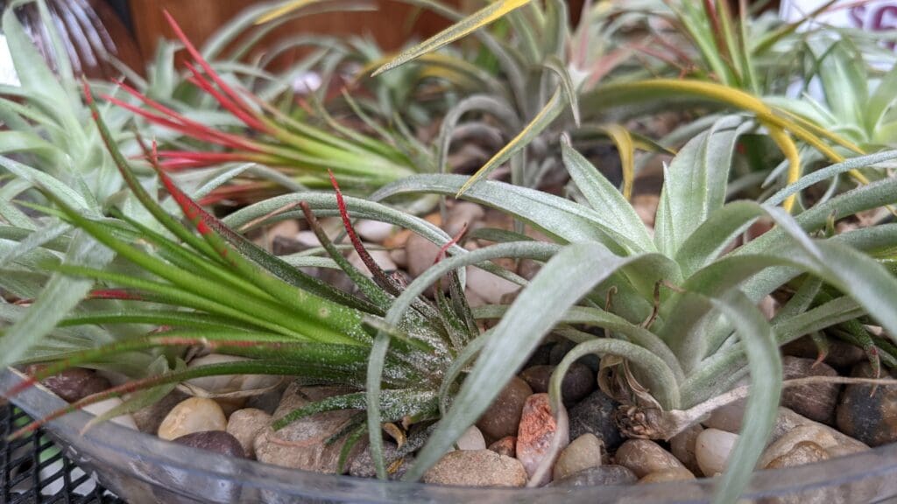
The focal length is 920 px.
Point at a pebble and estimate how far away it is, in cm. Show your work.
Location: (306, 433)
Opposite edges: (263, 462), (349, 391)
Apparent size = sqrt((349 - 263)**2 + (462 - 391)**2) = 112 px
True size ~ 2.7 cm
Depth = focal length * true size / apparent size = 920 * 2.7 / 112 = 22.2 cm
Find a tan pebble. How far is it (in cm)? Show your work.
Location: (192, 418)
Opposite edges: (158, 427), (222, 410)
Apparent size = sqrt((222 - 158)**2 + (427 - 410)**2) = 66 px
True size ~ 1.7 cm
Depth = focal length * true size / apparent size = 920 * 1.7 / 66 = 23.7 cm
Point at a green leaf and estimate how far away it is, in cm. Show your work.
Location: (526, 339)
Opposite edges: (407, 473), (649, 255)
Apparent size = sqrt((649 - 407)**2 + (473 - 255)**2) = 326 px
True size ~ 6.2 cm
Depth = focal length * true size / apparent size = 920 * 6.2 / 326 = 17.5 cm
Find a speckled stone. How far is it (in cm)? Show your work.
Location: (476, 470)
Opposite edges: (427, 470), (526, 471)
Apparent size = sqrt((526 - 427)**2 + (471 - 470)**2) = 99 px
True size ~ 2.3 cm
Depth = focal length * true size / apparent size = 920 * 2.3 / 99 = 21.4 cm
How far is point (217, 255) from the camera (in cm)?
20.3
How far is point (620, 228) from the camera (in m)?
0.223
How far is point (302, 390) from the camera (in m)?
0.236
